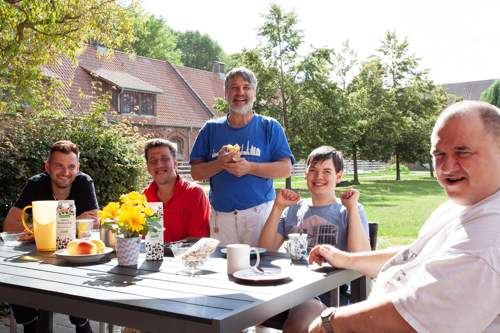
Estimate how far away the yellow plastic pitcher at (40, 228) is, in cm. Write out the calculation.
Edge pixels: (39, 200), (39, 250)
Actual size: about 31.3 cm
Apparent size = 250 - 200 = 50 px
Focal length: about 410 px
Depth = focal length * actual size / apparent size = 410 * 31.3 / 50 = 256.7 cm
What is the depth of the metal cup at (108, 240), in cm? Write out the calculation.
Edge pixels: (100, 228), (114, 250)
Actual size: about 17.2 cm
Apparent size = sqrt((114 - 100)^2 + (250 - 228)^2) = 26 px
Depth = focal length * actual size / apparent size = 410 * 17.2 / 26 = 271.2 cm
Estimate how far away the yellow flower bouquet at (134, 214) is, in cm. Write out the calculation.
Edge pixels: (101, 227), (147, 201)
Actual size: about 27.0 cm
Apparent size = sqrt((147 - 101)^2 + (227 - 201)^2) = 53 px
Depth = focal length * actual size / apparent size = 410 * 27.0 / 53 = 208.9 cm
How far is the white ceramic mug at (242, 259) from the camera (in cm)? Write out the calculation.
Edge pixels: (226, 259), (259, 259)
Actual size: about 15.8 cm
Apparent size = 259 - 226 = 33 px
Depth = focal length * actual size / apparent size = 410 * 15.8 / 33 = 196.3 cm
